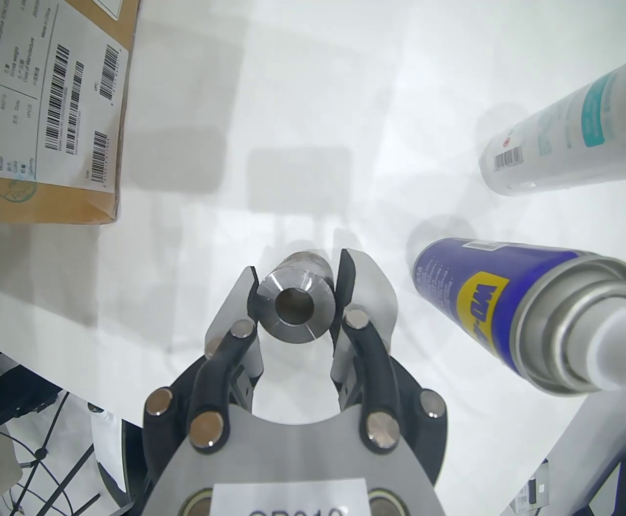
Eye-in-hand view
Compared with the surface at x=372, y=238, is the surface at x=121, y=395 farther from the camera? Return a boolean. true
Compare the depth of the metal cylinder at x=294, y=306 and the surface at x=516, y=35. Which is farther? the surface at x=516, y=35
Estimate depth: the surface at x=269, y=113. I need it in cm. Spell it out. fifteen centimetres
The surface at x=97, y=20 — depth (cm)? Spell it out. thirteen centimetres
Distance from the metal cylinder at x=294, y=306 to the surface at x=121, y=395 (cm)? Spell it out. twenty-one centimetres
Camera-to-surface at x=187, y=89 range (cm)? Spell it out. sixteen centimetres
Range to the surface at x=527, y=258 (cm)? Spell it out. eight centimetres
